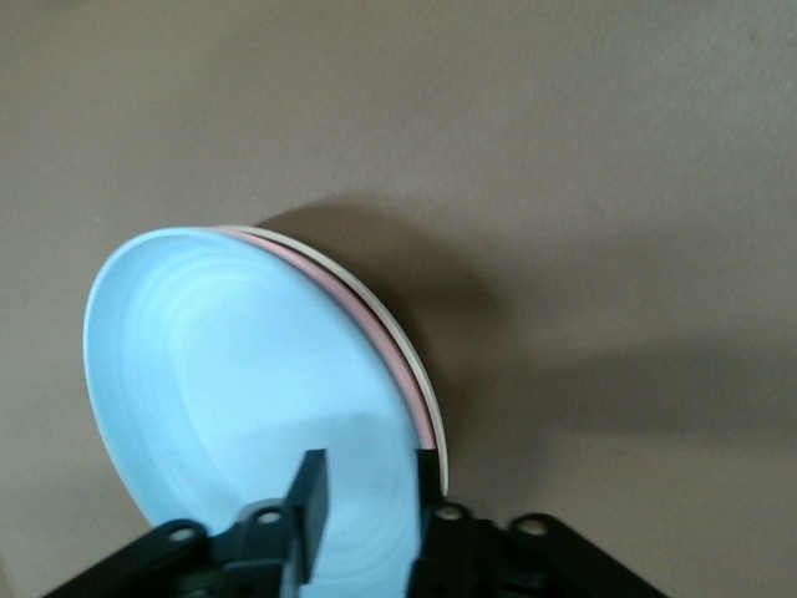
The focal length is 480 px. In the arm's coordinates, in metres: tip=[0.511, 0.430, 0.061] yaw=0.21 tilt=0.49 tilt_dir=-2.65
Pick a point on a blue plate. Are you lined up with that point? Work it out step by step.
Blue plate: pixel (238, 388)
Where the gripper would land: (406, 437)
Error right in the image: about -0.088 m
Error up in the image: about 0.004 m
Image right, in the arm's axes = (cos(yaw), sin(yaw)) = (cos(0.21), sin(0.21)) = (0.978, 0.208)
Image up, in the arm's axes = (-sin(yaw), cos(yaw)) = (-0.208, 0.978)
Move = error right * image right + error up * image up = -0.088 * (0.978, 0.208) + 0.004 * (-0.208, 0.978) = (-0.087, -0.014) m
New position = tip + move = (0.511, 0.430) + (-0.087, -0.014) = (0.424, 0.416) m
Length of the move = sqrt((-0.087)^2 + (-0.014)^2) = 0.088 m
Lined up (within 0.02 m)? 0.088 >= 0.02, so no
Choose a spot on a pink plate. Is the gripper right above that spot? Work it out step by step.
Pink plate: pixel (375, 329)
Where the gripper would land: (406, 437)
Error right in the image: about -0.008 m
Error up in the image: about 0.046 m
Image right, in the arm's axes = (cos(yaw), sin(yaw)) = (cos(0.21), sin(0.21)) = (0.978, 0.208)
Image up, in the arm's axes = (-sin(yaw), cos(yaw)) = (-0.208, 0.978)
Move = error right * image right + error up * image up = -0.008 * (0.978, 0.208) + 0.046 * (-0.208, 0.978) = (-0.017, 0.043) m
New position = tip + move = (0.511, 0.430) + (-0.017, 0.043) = (0.494, 0.473) m
Length of the move = sqrt((-0.017)^2 + 0.043^2) = 0.046 m
Lined up (within 0.02 m)? 0.046 >= 0.02, so no
